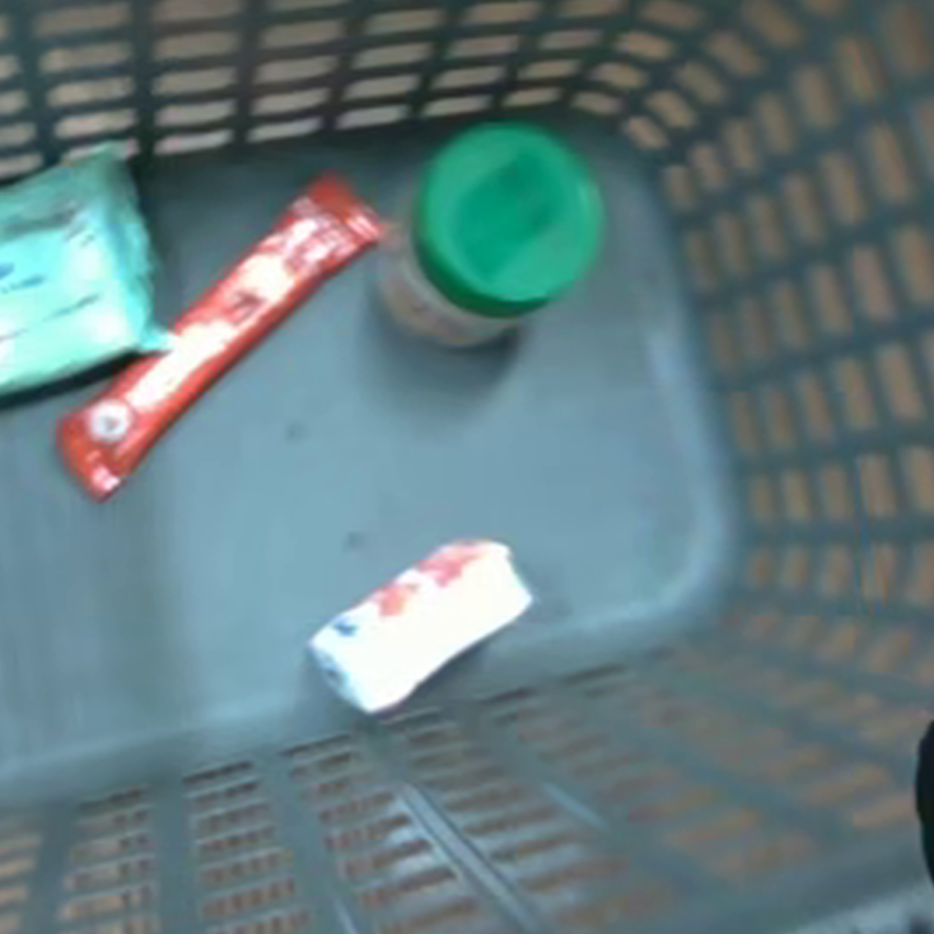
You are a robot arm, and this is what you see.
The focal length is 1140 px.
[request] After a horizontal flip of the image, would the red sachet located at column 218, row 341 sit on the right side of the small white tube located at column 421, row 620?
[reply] yes
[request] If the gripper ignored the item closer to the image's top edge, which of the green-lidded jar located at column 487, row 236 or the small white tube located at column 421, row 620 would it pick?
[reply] the small white tube
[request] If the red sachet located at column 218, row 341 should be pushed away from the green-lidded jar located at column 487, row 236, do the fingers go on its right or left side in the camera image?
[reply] right
